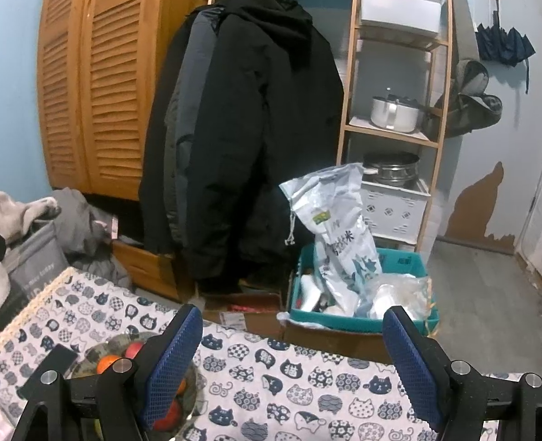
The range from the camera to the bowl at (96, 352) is 398 mm.
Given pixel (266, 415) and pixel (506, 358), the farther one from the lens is pixel (506, 358).
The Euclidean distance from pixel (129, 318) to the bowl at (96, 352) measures 116 mm.
